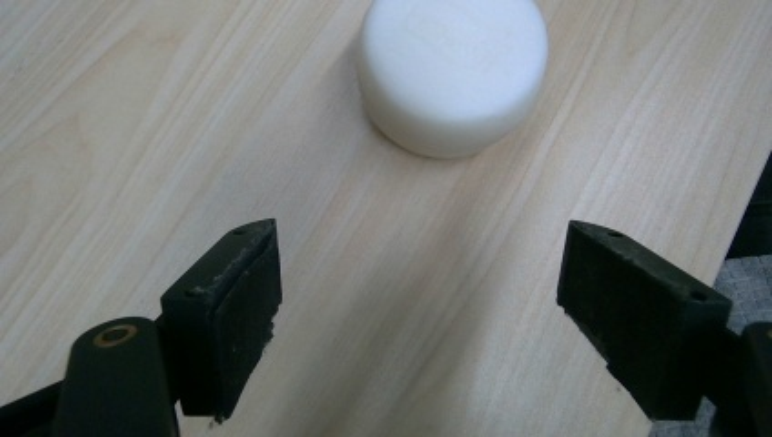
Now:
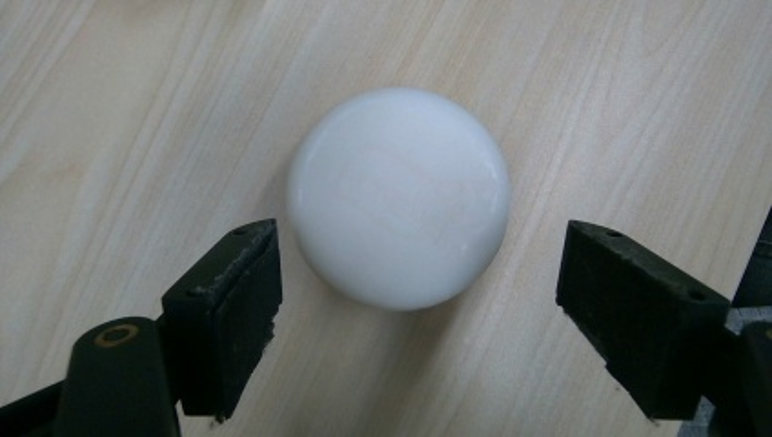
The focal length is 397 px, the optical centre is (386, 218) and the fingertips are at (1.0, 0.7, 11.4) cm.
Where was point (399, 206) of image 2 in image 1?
[456, 41]
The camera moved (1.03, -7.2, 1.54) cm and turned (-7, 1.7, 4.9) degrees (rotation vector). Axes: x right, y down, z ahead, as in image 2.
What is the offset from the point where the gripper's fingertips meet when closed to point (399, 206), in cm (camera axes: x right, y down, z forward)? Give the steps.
In image 1: (456, 41)
Lens distortion: small
Corrected for the turn = (456, 41) rotated by (7, -1.7, -4.9) degrees = (430, -25)
Parallax in y = -25 − 206 = -231 px
Pixels from centre = -25 − 218 = -243 px
Depth = (focal length × move down − pixels from centre × move ahead) / parallax = (397 × (-7.2) − (-243) × 1.54) / (-231) = (-2858.4 − (-374.22)) / (-231) = -2484.18 / (-231) = 10.8 cm
Right of the camera = (x − centre x) × depth / focal length = (399 − 386) × 10.8 / 397 = 0.4 cm
Down from the camera = (y − centre y) × depth / focal length = (206 − 218) × 10.8 / 397 = -0.3 cm
Offset = (right, down, depth) − fingertips = (0.4, -0.3, 10.8) − (1.0, 0.7, 11.4) = (-0.6, -1.0, -0.6) cm
If I closed now, would that point be between the fingertips? maybe
